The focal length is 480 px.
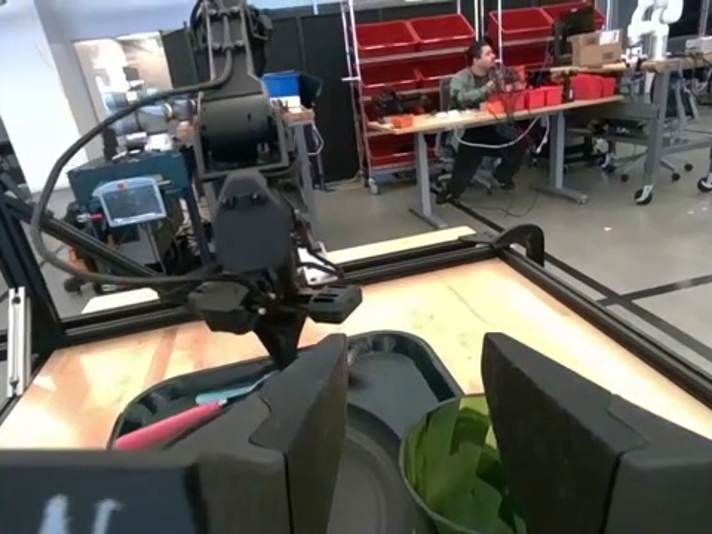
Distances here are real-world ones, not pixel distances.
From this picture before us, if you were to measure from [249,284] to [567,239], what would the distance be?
7.633 feet

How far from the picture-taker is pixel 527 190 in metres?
3.187

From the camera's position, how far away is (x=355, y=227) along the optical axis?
281.8cm

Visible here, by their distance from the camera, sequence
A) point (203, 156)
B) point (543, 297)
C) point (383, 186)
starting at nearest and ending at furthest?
point (203, 156) → point (543, 297) → point (383, 186)

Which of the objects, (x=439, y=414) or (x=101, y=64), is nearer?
(x=439, y=414)

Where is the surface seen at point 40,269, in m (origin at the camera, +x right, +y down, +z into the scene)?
(-0.409, 0.003, 0.627)

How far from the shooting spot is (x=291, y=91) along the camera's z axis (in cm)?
242.8

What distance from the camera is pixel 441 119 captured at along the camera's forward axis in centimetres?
262.4

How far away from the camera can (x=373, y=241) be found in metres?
2.595

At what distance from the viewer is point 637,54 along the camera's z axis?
8.388ft

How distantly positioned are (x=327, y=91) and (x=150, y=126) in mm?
1473

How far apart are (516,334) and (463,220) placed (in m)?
2.355

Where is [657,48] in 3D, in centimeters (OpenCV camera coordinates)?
(160.2, -116.1, 248.3)

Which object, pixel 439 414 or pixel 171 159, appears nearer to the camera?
pixel 439 414

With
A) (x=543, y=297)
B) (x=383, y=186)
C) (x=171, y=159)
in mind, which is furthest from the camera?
(x=383, y=186)

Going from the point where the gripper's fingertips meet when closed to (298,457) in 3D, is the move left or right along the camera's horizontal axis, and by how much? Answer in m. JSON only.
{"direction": "left", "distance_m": 0.020}

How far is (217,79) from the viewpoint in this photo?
1.363 ft

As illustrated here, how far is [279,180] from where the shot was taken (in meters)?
0.400

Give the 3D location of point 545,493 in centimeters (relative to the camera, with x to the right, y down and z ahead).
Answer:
(3.0, 3.6, 7.6)

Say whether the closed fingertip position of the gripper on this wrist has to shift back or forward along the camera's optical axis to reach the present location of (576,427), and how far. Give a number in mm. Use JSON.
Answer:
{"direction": "back", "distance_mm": 43}

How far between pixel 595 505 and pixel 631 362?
1.615 ft

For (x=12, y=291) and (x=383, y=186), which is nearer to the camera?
(x=12, y=291)

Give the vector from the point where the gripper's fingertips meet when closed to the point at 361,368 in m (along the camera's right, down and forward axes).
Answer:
(-0.007, 0.095, 0.430)

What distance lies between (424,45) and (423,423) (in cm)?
325.6

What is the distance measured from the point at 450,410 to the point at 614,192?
10.497ft

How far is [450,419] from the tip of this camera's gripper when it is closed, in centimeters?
14.7

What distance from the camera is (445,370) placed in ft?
1.600
